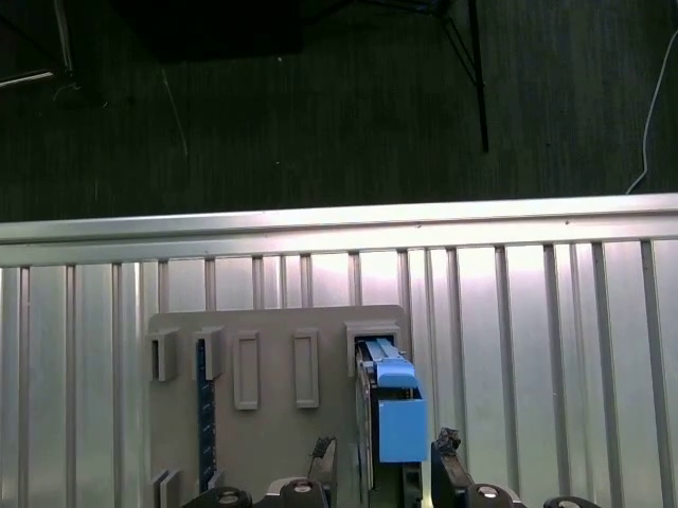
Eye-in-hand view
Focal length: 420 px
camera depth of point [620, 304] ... 337 millimeters
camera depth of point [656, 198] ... 339 millimeters
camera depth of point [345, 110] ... 1122 millimeters
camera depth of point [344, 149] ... 1112 millimeters
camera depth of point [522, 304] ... 337 millimeters
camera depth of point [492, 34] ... 1144 millimeters
